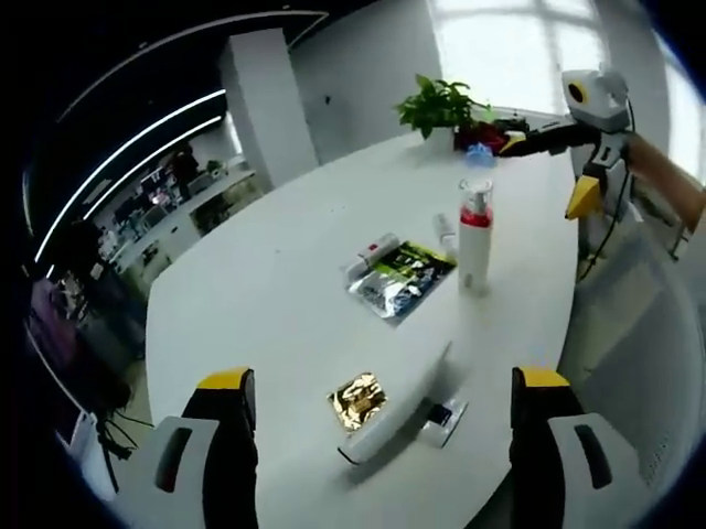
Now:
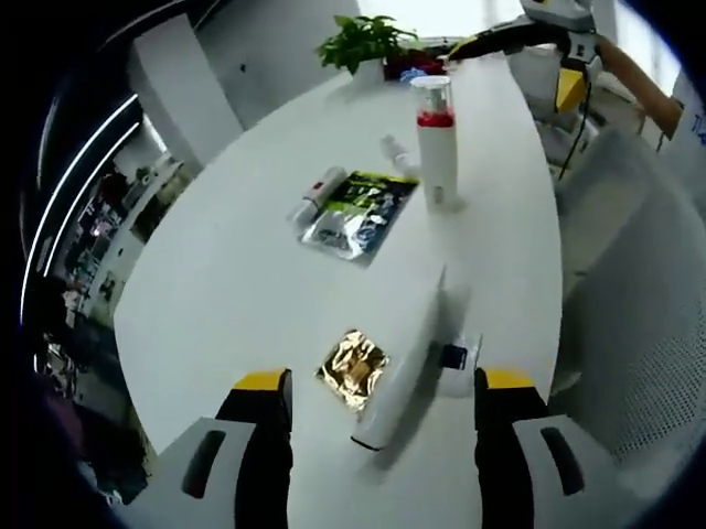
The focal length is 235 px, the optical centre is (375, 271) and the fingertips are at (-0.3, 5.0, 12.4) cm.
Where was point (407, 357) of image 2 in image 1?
[400, 403]
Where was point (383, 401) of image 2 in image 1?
[372, 428]
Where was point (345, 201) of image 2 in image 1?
[392, 266]
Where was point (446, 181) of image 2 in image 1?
[477, 270]
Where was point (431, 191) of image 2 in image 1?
[463, 276]
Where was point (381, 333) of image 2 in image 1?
[388, 381]
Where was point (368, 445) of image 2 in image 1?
[350, 459]
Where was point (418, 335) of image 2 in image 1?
[415, 389]
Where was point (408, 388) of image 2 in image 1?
[396, 426]
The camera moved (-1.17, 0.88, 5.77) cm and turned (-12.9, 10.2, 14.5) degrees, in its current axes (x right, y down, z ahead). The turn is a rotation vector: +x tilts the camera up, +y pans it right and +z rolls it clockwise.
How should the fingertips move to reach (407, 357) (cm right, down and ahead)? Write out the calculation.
Match in image 1: (400, 403)
Lens distortion: too large to triangulate
Depth by eye: about 16.8 cm
Right of the camera: about 2.4 cm
Down from the camera: about 6.5 cm
Offset = (right, down, depth) - fingertips = (2.4, 6.5, 16.8) - (-0.3, 5.0, 12.4) = (2.7, 1.5, 4.4) cm
Between the fingers? no
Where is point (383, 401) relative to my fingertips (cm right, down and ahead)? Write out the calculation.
Match in image 1: (372, 428)
Lens distortion: too large to triangulate
Depth by eye: about 14.9 cm
Right of the camera: about 0.5 cm
Down from the camera: about 9.3 cm
Offset = (right, down, depth) - fingertips = (0.5, 9.3, 14.9) - (-0.3, 5.0, 12.4) = (0.8, 4.3, 2.5) cm
Between the fingers? no
